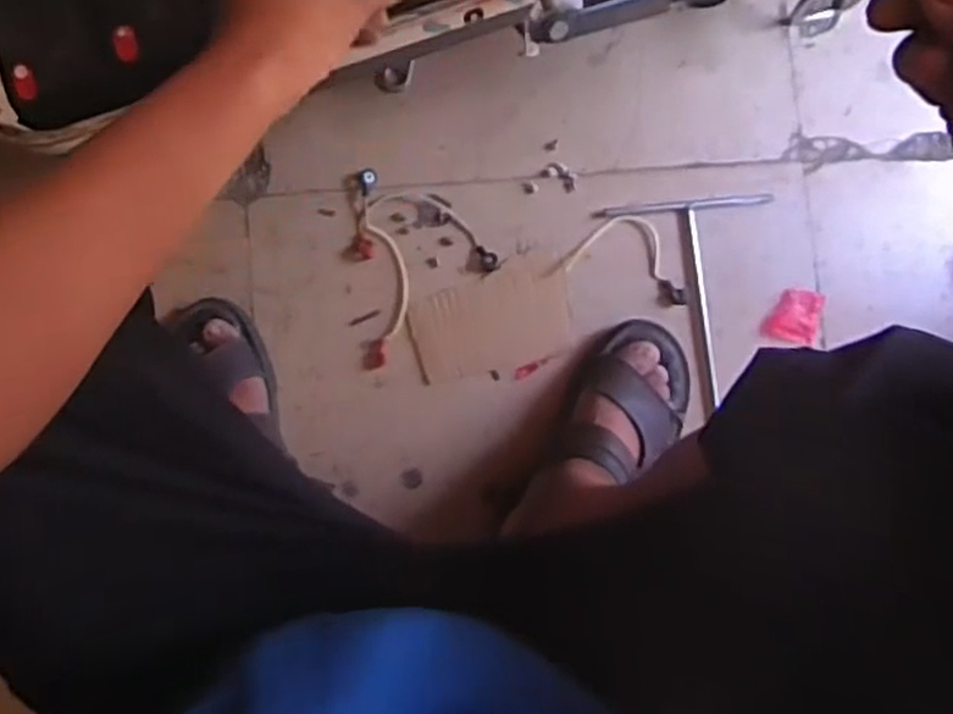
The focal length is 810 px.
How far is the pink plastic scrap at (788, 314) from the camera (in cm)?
85.2
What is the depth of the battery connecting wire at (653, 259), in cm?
84.9
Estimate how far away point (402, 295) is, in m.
0.841
